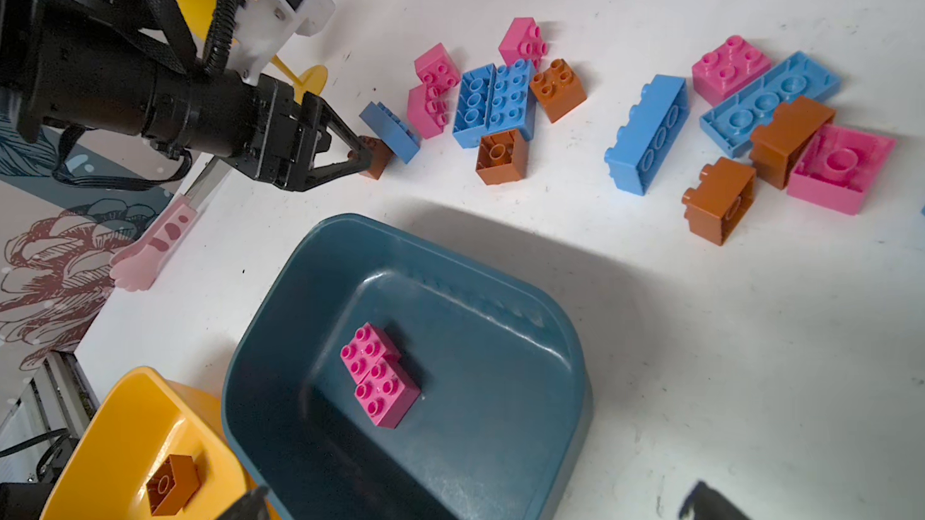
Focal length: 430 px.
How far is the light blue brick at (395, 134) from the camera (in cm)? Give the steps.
Actual span ≈ 6.6 cm
Edge pixels: (366, 107), (415, 153)
Apparent span = √((415 - 366)² + (153 - 107)²) = 67 px
Depth = focal length × actual span / apparent span = 430 × 6.6 / 67 = 42.4 cm
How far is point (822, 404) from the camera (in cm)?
19.7
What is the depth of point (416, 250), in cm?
27.5
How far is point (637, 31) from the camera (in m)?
0.334
